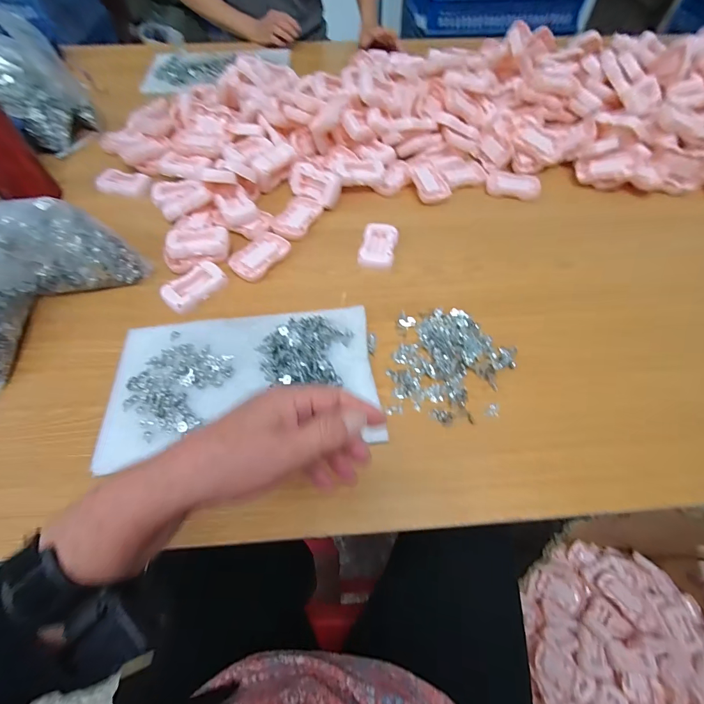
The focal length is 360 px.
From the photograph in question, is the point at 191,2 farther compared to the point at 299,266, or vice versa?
the point at 191,2

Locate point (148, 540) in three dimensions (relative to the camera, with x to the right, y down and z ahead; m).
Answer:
(-0.124, 0.115, 0.221)

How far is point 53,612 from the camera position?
8.14 inches

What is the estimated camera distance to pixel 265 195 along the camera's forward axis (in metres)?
0.629

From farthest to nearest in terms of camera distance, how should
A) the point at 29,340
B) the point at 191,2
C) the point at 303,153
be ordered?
the point at 191,2
the point at 303,153
the point at 29,340

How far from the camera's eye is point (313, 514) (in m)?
0.364

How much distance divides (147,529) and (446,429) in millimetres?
298

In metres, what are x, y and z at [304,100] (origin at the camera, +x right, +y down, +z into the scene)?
(-0.087, -0.461, 0.666)

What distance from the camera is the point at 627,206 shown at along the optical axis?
0.612m

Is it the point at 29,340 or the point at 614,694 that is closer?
the point at 29,340

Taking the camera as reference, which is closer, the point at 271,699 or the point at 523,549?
the point at 271,699

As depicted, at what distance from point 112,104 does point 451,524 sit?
1.145m

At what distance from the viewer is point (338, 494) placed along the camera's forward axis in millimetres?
378

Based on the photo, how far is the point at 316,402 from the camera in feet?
0.858

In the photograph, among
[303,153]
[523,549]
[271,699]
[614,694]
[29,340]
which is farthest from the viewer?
[614,694]

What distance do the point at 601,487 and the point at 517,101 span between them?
72.2cm

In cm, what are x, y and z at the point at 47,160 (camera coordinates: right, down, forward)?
(-59.1, -37.1, 70.6)

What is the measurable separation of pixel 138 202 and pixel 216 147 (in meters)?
0.171

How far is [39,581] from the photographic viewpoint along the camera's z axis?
20.3cm

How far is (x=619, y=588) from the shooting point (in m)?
0.795

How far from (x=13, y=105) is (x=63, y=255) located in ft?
1.449

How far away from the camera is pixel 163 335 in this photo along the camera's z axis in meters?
0.469

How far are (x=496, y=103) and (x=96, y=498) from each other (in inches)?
35.88
